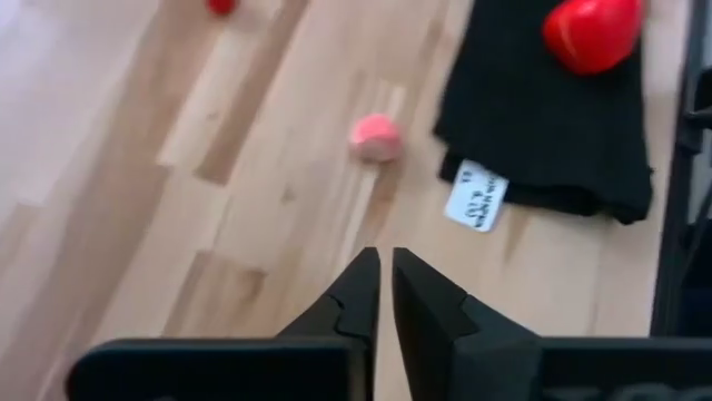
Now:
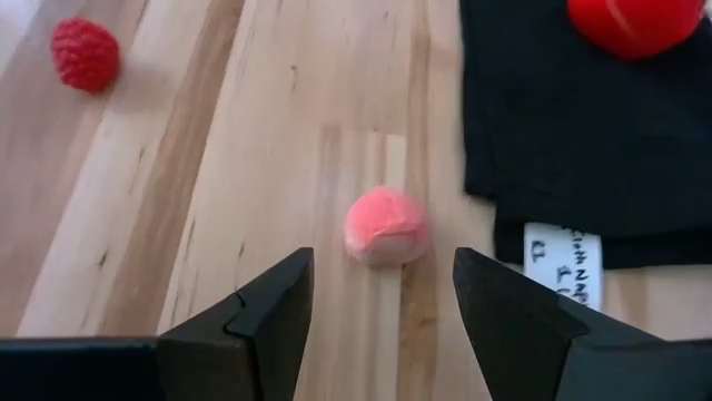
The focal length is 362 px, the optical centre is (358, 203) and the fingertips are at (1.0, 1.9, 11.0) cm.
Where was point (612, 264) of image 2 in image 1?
[510, 198]
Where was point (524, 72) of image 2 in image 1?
[497, 66]
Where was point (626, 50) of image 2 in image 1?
[573, 66]
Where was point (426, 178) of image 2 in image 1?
[411, 118]
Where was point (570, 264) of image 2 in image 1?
[482, 191]
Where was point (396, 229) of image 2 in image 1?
[380, 136]
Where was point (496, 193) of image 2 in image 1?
[450, 136]
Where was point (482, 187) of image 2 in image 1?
[443, 131]
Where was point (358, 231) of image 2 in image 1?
[359, 134]
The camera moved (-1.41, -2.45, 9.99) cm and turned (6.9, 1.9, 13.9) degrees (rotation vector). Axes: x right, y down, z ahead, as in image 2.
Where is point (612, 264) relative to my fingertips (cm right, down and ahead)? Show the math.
Match in image 1: (510, 198)
Lens distortion: small
With the camera's turn undone = (510, 198) rotated by (-6.9, -1.9, -13.9) degrees = (496, 207)
Parallax in x = 496 - 612 = -116 px
Pixels from centre = 496 - 358 = 138 px
Depth = (focal length * move right - pixels from centre * move ahead) / parallax = (362 * (-1.41) - 138 * 9.99) / (-116) = (-510.42 - 1378.62) / (-116) = -1889.04 / (-116) = 16.3 cm
Right of the camera ≈ 11.6 cm
Down from the camera ≈ 2.8 cm
From the fingertips = (right, down, depth) - fingertips = (11.6, 2.8, 16.3) - (1.0, 1.9, 11.0) = (10.6, 0.9, 5.3) cm
Between the fingers? no
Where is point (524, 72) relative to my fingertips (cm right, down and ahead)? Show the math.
Match in image 1: (497, 66)
Lens distortion: small
With the camera's turn undone = (497, 66) rotated by (-6.9, -1.9, -13.9) degrees = (448, 89)
Parallax in x = 448 - 524 = -76 px
Pixels from centre = 448 - 358 = 90 px
Depth = (focal length * move right - pixels from centre * move ahead) / parallax = (362 * (-1.41) - 90 * 9.99) / (-76) = (-510.42 - 899.1) / (-76) = -1409.52 / (-76) = 18.5 cm
Right of the camera = (x - centre x) * depth / focal length = (524 - 358) * 18.5 / 362 = 8.5 cm
Down from the camera = (y - centre y) * depth / focal length = (72 - 203) * 18.5 / 362 = -6.7 cm
From the fingertips = (right, down, depth) - fingertips = (8.5, -6.7, 18.5) - (1.0, 1.9, 11.0) = (7.5, -8.6, 7.5) cm
Between the fingers? no
